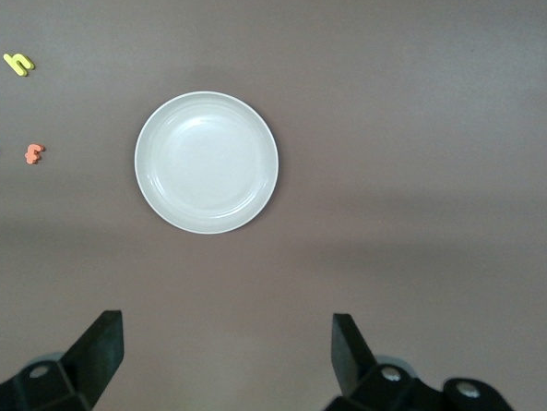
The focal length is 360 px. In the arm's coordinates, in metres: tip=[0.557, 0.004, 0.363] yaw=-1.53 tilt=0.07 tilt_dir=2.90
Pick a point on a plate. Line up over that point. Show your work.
Plate: pixel (208, 154)
Where the gripper would land: (249, 186)
Gap right in the image ≈ -0.058 m
Gap up in the image ≈ 0.045 m
Image right, in the arm's axes = (cos(yaw), sin(yaw)) = (cos(-1.53), sin(-1.53)) = (0.041, -0.999)
Image up, in the arm's axes = (-sin(yaw), cos(yaw)) = (0.999, 0.041)
Move = gap right × image right + gap up × image up = -0.058 × (0.041, -0.999) + 0.045 × (0.999, 0.041) = (0.043, 0.060) m
Target = tip + move = (0.557, 0.004) + (0.043, 0.060) = (0.600, 0.064) m
Length of the move = √(0.043² + 0.060²) = 0.074 m
Lined up before moving (within 0.02 m)? 0.074 ≥ 0.02, so no
